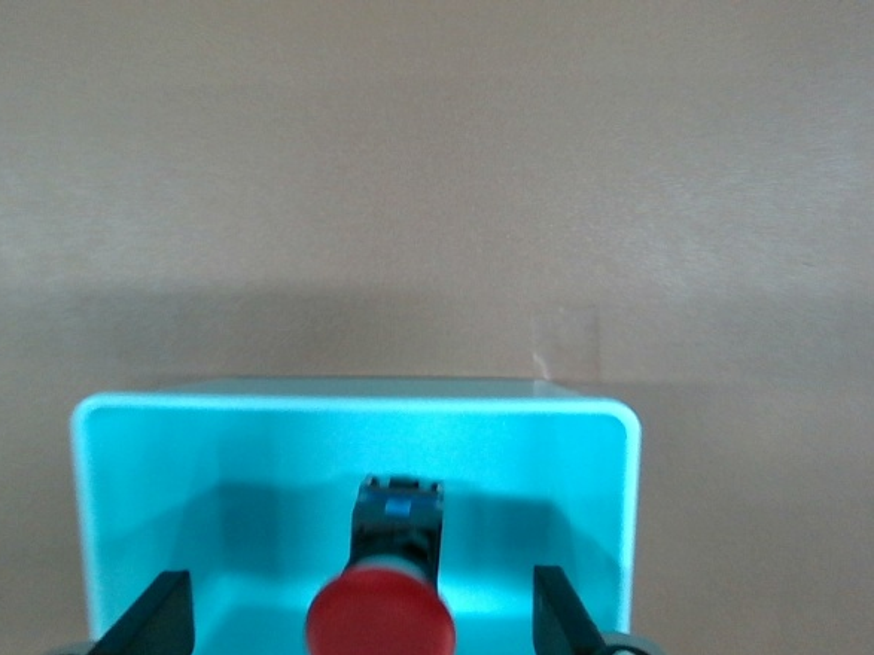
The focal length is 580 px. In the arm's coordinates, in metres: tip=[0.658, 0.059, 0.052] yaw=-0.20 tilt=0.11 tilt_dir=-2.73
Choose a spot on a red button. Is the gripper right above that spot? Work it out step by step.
Red button: pixel (378, 628)
Spot straight below the gripper: (366, 581)
Offset right in the image ≈ 0.007 m
Offset up in the image ≈ 0.001 m
Image right, in the arm's axes = (cos(yaw), sin(yaw)) = (cos(-0.20), sin(-0.20)) = (0.980, -0.199)
Image up, in the arm's axes = (-sin(yaw), cos(yaw)) = (0.199, 0.980)
Move = offset right · image right + offset up · image up = 0.007 · (0.980, -0.199) + 0.001 · (0.199, 0.980) = (0.007, 0.000) m
Target = tip + move = (0.658, 0.059) + (0.007, 0.000) = (0.665, 0.059) m
Distance to move = √(0.007² + 0.000²) = 0.007 m
Lined up (within 0.02 m)? 0.007 < 0.02, so yes
